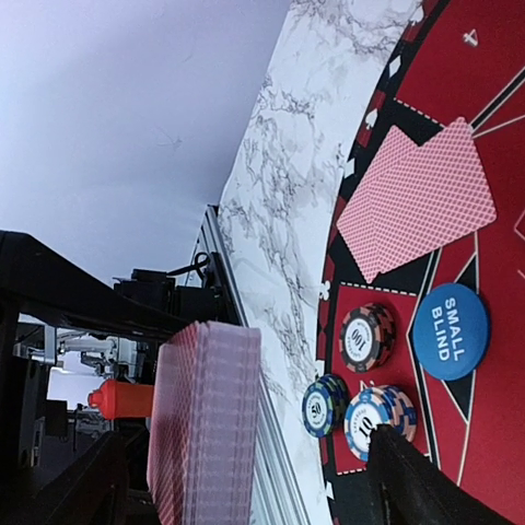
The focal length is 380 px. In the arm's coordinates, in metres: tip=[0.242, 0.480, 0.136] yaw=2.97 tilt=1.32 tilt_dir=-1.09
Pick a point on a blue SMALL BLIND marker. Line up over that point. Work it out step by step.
Blue SMALL BLIND marker: pixel (452, 323)
Where the gripper would land: (248, 450)
Error right in the image ~ -0.013 m (as if seen from straight overhead; perspective puts the point's pixel right of the landing spot)
Error up in the image ~ 0.047 m
Image right, in the arm's axes = (cos(yaw), sin(yaw)) = (cos(2.97), sin(2.97)) = (-0.985, 0.171)
Image up, in the arm's axes = (-sin(yaw), cos(yaw)) = (-0.171, -0.985)
Move = error right * image right + error up * image up = -0.013 * (-0.985, 0.171) + 0.047 * (-0.171, -0.985) = (0.005, -0.049) m
Target = tip + move = (0.242, 0.480) + (0.005, -0.049) = (0.247, 0.431) m
Distance to move = sqrt(0.005**2 + (-0.049)**2) = 0.049 m
Lined up before the move (within 0.02 m)? 0.049 >= 0.02, so no
